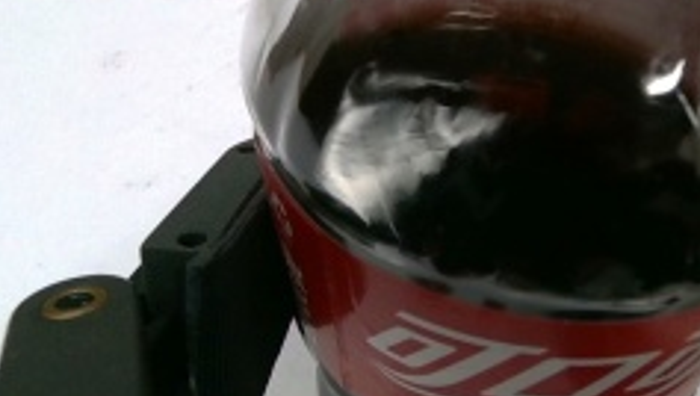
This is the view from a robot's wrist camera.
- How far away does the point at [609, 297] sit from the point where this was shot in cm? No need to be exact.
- 6 centimeters.
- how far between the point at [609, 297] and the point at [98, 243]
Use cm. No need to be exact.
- 18 centimeters.
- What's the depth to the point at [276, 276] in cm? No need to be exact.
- 9 centimeters.
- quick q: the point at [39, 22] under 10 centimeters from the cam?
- No.
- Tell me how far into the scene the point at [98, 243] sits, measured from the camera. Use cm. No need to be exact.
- 21 centimeters.
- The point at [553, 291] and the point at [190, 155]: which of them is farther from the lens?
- The point at [190, 155].
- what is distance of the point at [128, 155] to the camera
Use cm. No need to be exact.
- 23 centimeters.
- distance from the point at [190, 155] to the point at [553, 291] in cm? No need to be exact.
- 19 centimeters.
